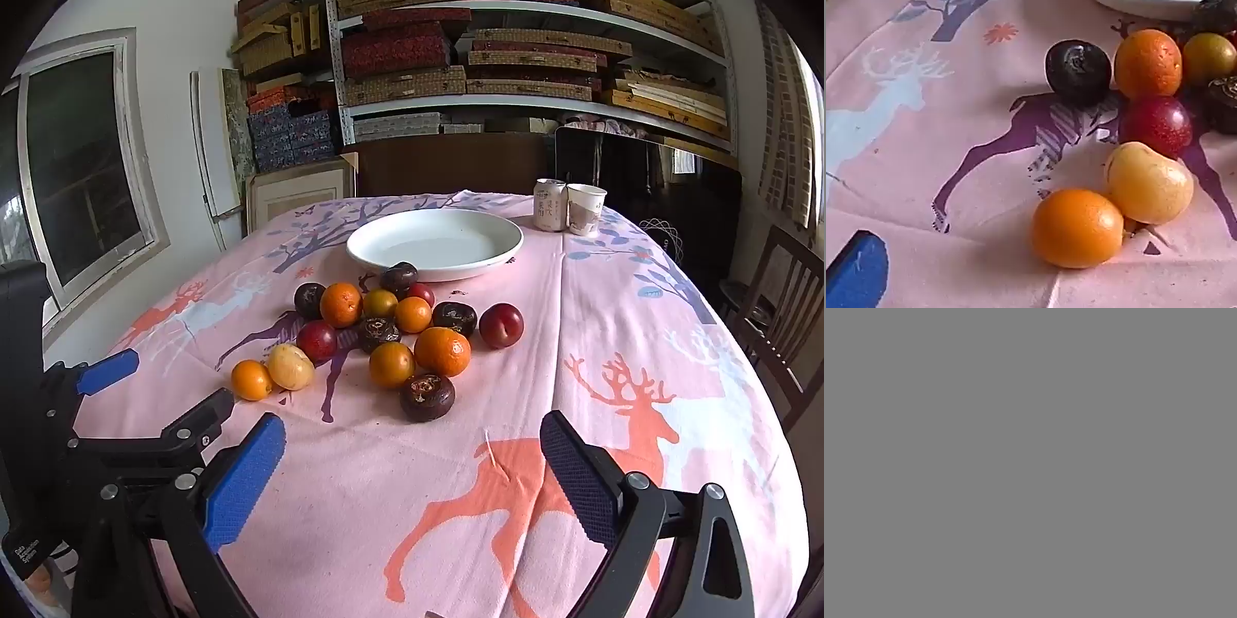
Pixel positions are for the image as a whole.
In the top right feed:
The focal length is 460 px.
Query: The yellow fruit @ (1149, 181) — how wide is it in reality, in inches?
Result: 1.6 in
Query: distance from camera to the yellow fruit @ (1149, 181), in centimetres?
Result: 20.0 cm
